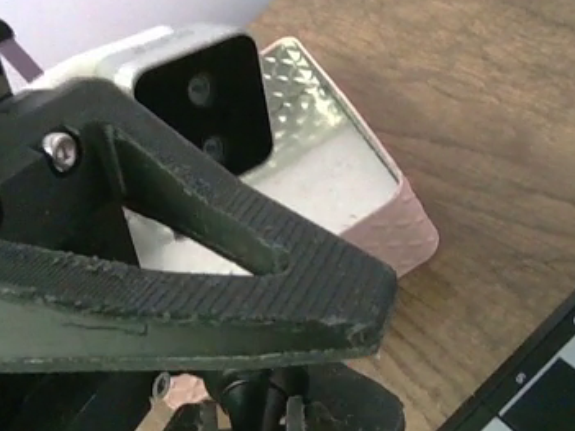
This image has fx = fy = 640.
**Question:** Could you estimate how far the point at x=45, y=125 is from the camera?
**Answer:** 11.6cm

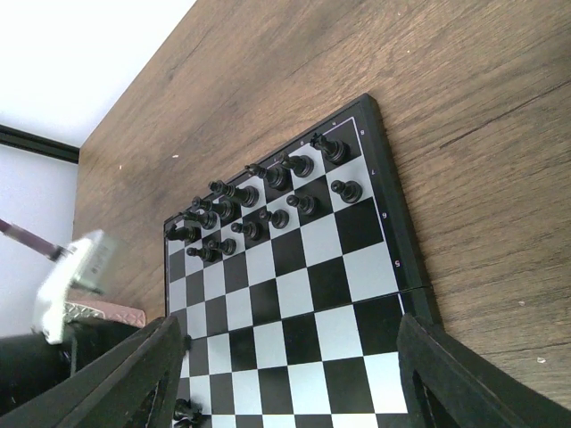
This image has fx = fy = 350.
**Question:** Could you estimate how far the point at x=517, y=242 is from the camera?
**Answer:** 18.5cm

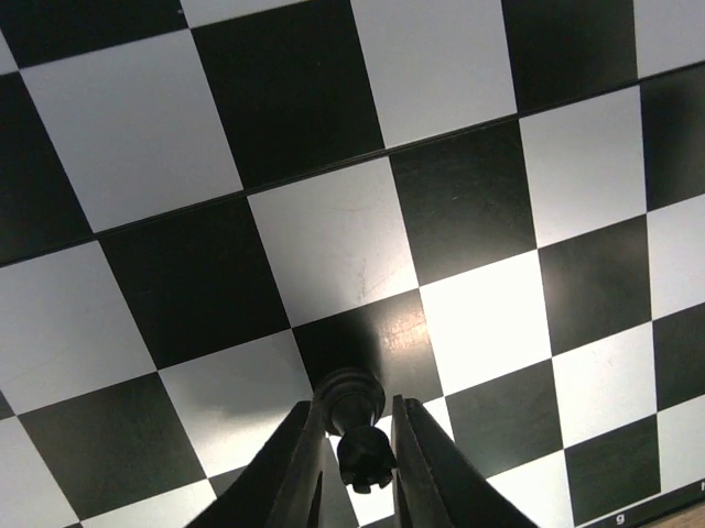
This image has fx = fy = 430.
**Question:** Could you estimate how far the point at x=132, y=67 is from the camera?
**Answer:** 8.2cm

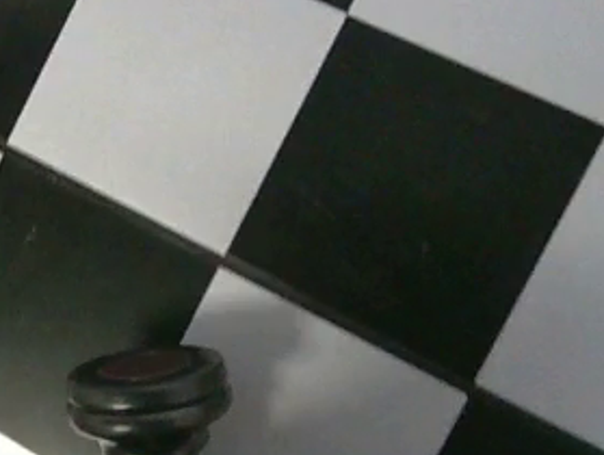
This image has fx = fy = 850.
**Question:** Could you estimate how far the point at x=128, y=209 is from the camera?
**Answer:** 10.3cm

